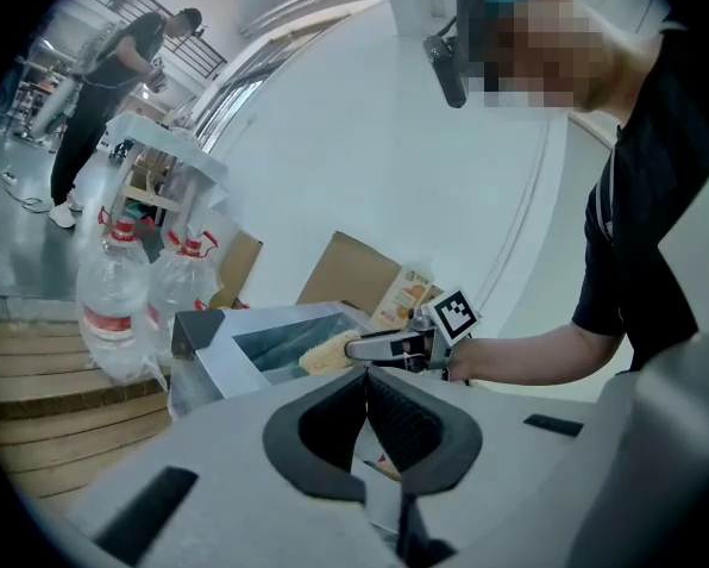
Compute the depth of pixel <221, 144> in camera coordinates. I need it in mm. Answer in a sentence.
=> It's 1178 millimeters away.
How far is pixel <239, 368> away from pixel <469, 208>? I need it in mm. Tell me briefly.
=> Somewhere around 742 millimeters.
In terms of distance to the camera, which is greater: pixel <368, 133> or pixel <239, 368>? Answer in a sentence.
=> Pixel <368, 133> lies farther out.
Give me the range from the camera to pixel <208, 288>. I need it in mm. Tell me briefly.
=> 588 millimeters.
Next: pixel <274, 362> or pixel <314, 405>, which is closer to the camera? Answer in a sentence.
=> Pixel <314, 405> is closer.
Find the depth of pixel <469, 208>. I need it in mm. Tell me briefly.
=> Roughly 540 millimeters.
